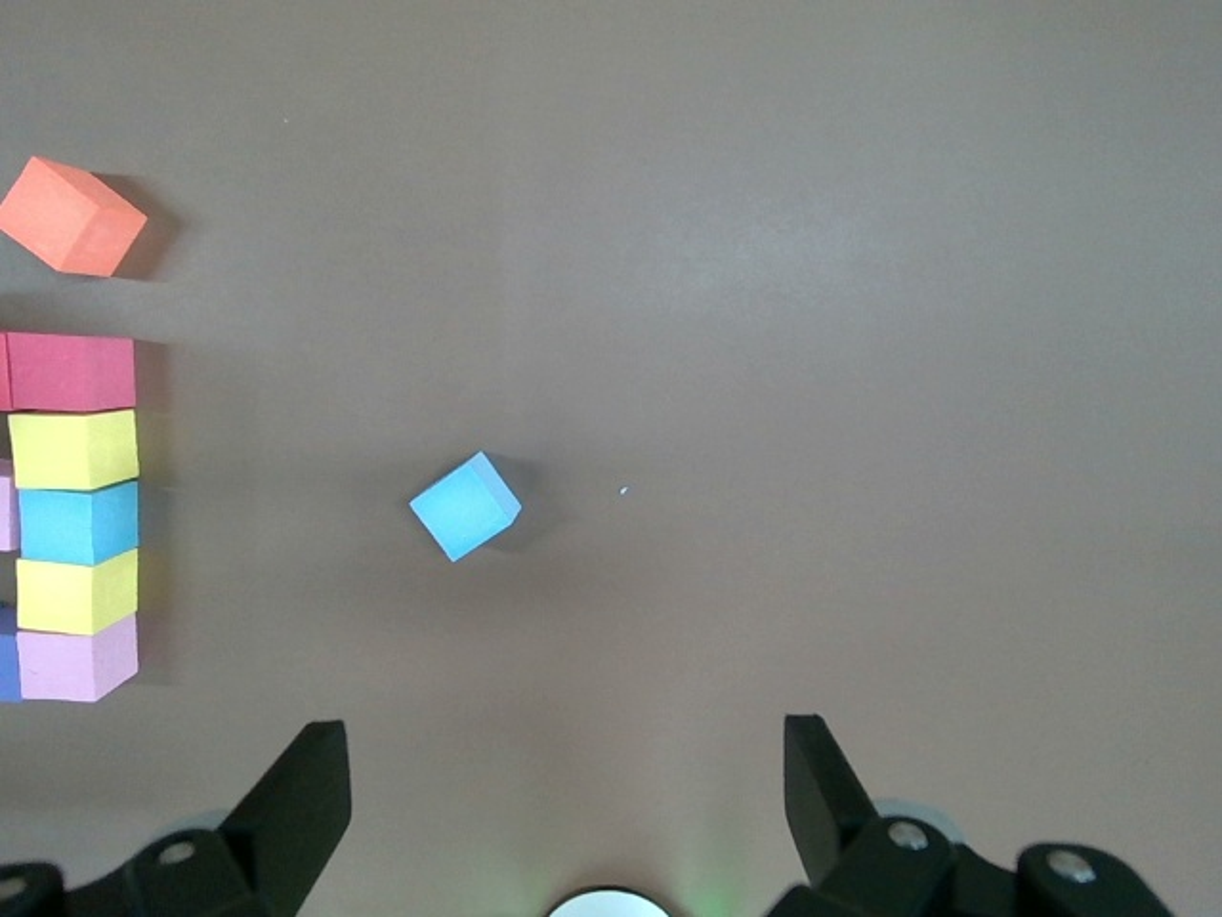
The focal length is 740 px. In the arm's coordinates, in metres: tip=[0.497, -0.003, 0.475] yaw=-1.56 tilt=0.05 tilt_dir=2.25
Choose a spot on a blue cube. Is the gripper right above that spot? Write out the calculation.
Blue cube: pixel (464, 507)
Going straight down, the gripper lands at: (620, 447)
Gap right in the image: about -0.122 m
Gap up in the image: about -0.039 m
Image right, in the arm's axes = (cos(yaw), sin(yaw)) = (cos(-1.56), sin(-1.56)) = (0.011, -1.000)
Image up, in the arm's axes = (-sin(yaw), cos(yaw)) = (1.000, 0.011)
Move = gap right * image right + gap up * image up = -0.122 * (0.011, -1.000) + (-0.039) * (1.000, 0.011) = (-0.040, 0.122) m
New position = tip + move = (0.497, -0.003) + (-0.040, 0.122) = (0.457, 0.119) m
Distance to move = sqrt((-0.040)^2 + 0.122^2) = 0.128 m
Lined up (within 0.02 m)? 0.128 >= 0.02, so no
